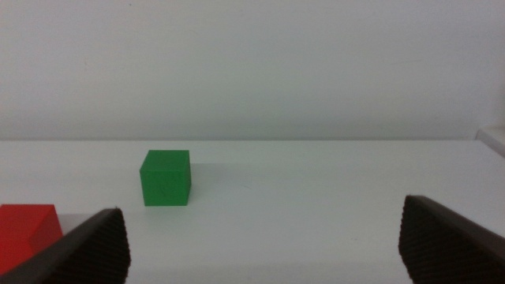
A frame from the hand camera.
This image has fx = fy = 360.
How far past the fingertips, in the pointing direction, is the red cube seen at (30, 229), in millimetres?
165

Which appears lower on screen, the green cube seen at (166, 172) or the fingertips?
the fingertips

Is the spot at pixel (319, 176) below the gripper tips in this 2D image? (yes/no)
no

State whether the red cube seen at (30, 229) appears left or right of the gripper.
left

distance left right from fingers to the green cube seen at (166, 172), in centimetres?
10.6 to the left

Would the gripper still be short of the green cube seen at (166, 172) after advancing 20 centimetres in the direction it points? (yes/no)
yes

